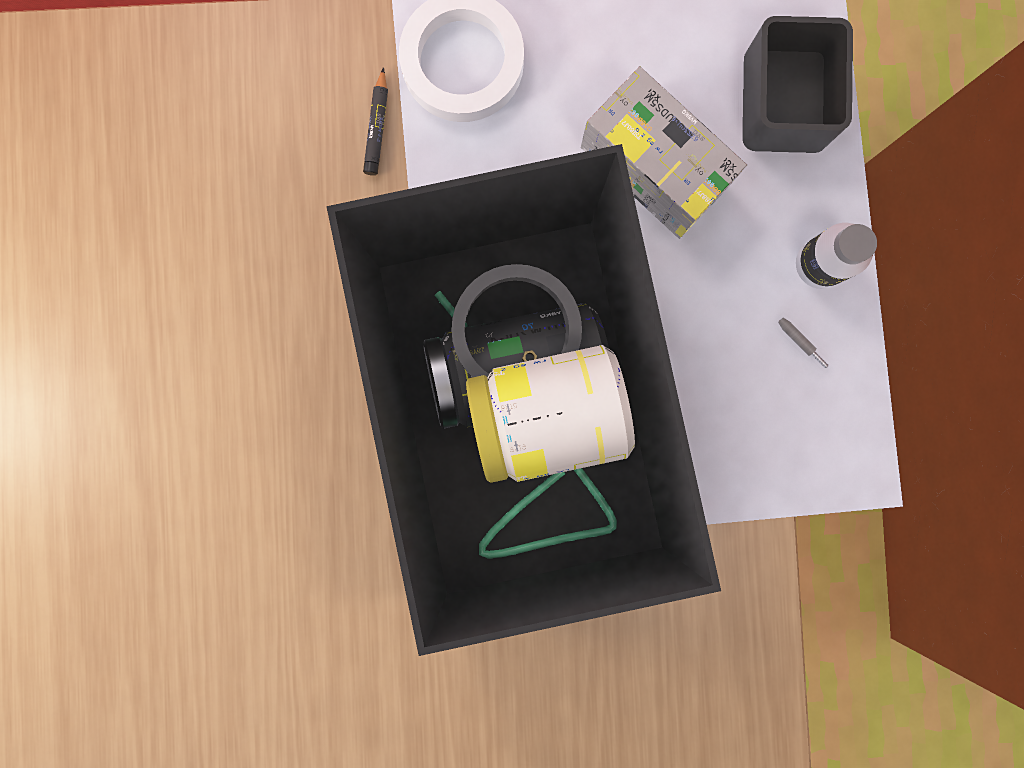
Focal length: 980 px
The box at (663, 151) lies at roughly 799 mm from the camera.
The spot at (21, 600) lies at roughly 855 mm from the camera.
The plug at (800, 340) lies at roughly 856 mm from the camera.
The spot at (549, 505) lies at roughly 855 mm from the camera.
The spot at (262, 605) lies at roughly 855 mm from the camera.
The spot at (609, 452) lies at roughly 654 mm from the camera.
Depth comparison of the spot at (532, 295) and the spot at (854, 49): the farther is the spot at (854, 49).
